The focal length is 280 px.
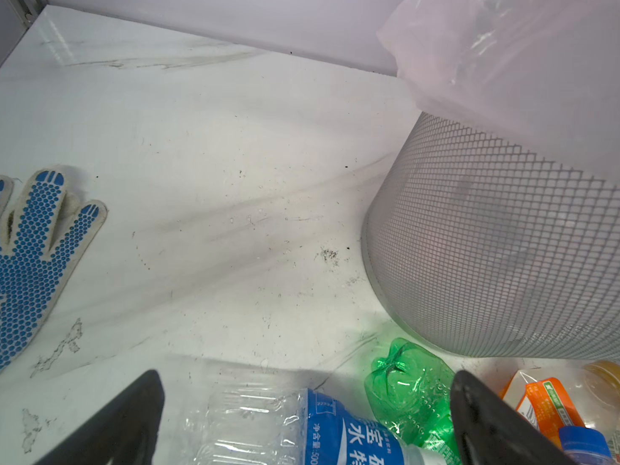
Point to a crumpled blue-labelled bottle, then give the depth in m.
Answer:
(345,446), 0.206 m

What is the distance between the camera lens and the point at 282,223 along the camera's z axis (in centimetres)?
32.5

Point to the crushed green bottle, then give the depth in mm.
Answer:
(411, 393), 244 mm

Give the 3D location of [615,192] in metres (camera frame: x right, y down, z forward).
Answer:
(0.119, -0.015, 0.111)

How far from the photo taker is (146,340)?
0.838ft

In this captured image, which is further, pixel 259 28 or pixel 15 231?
pixel 259 28

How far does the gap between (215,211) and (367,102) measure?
0.914ft

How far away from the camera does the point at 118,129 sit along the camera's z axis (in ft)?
1.097

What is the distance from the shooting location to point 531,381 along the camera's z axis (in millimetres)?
280

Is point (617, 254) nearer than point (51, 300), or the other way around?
point (617, 254)

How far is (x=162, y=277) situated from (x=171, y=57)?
298mm

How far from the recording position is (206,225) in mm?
308

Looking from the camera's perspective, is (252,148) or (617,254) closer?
(617,254)

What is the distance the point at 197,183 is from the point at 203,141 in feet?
0.189

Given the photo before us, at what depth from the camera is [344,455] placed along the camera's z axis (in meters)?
0.202

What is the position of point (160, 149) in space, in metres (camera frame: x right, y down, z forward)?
(-0.176, -0.091, 0.333)

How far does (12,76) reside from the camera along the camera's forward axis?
33.5 centimetres

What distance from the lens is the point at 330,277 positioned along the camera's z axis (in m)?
0.310

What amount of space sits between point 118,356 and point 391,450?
230 millimetres
